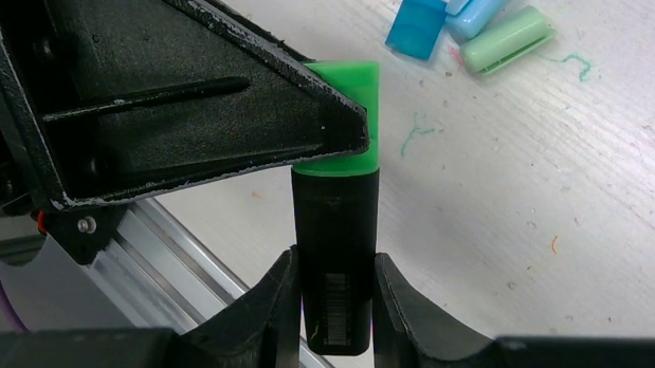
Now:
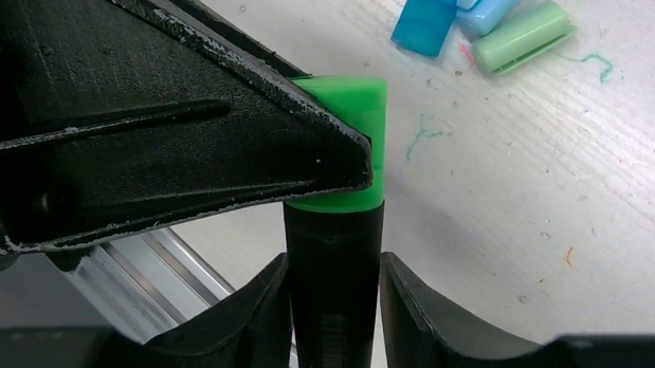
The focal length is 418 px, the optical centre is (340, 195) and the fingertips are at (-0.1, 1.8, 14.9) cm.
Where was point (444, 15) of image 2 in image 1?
[434, 20]
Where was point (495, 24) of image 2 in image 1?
[481, 28]
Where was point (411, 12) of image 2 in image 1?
[403, 18]
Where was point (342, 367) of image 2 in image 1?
[345, 325]
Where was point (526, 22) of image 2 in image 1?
[509, 26]
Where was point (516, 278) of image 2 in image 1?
[505, 266]
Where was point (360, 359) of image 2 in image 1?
[361, 318]
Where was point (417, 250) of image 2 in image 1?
[412, 241]
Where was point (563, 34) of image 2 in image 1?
[543, 36]
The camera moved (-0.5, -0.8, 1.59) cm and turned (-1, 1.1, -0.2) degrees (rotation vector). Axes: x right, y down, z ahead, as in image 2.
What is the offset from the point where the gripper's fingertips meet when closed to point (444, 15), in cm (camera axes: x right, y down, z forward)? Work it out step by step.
Match in image 1: (434, 20)
Lens distortion: small
With the camera's turn undone = (434, 20) rotated by (1, -1.1, 0.2) degrees = (427, 12)
Disparity in x = 427 − 444 = -17 px
Pixels from centre = 427 − 340 = 87 px
Depth = (focal length × move right − pixels from centre × move ahead) ÷ disparity = (418 × (-0.5) − 87 × 1.59) ÷ (-17) = (-209 − 138.33) ÷ (-17) = -347.33 ÷ (-17) = 20.4 cm
Right of the camera = (x − centre x) × depth ÷ focal length = (444 − 340) × 20.4 ÷ 418 = 5.1 cm
Down from the camera = (y − centre y) × depth ÷ focal length = (15 − 195) × 20.4 ÷ 418 = -8.8 cm
Offset = (right, down, depth) − fingertips = (5.1, -8.8, 20.4) − (-0.1, 1.8, 14.9) = (5.2, -10.6, 5.5) cm
Between the fingers? no
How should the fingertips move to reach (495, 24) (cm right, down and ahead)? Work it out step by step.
Match in image 1: (481, 28)
Lens distortion: small
With the camera's turn undone = (481, 28) rotated by (1, -1.1, 0.2) degrees = (474, 21)
Disparity in x = 474 − 495 = -21 px
Pixels from centre = 474 − 340 = 134 px
Depth = (focal length × move right − pixels from centre × move ahead) ÷ disparity = (418 × (-0.5) − 134 × 1.59) ÷ (-21) = (-209 − 213.06) ÷ (-21) = -422.06 ÷ (-21) = 20.1 cm
Right of the camera = (x − centre x) × depth ÷ focal length = (495 − 340) × 20.1 ÷ 418 = 7.5 cm
Down from the camera = (y − centre y) × depth ÷ focal length = (24 − 195) × 20.1 ÷ 418 = -8.2 cm
Offset = (right, down, depth) − fingertips = (7.5, -8.2, 20.1) − (-0.1, 1.8, 14.9) = (7.6, -10.0, 5.2) cm
Between the fingers? no
